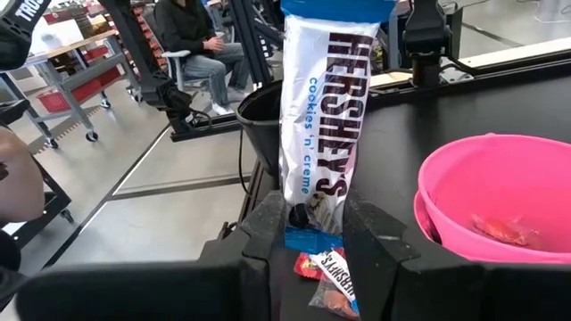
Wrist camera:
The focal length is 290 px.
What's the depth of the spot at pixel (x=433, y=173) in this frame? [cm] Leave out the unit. 29.1
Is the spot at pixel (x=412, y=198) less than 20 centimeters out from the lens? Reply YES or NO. NO
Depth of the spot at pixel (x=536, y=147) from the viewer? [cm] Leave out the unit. 27.3
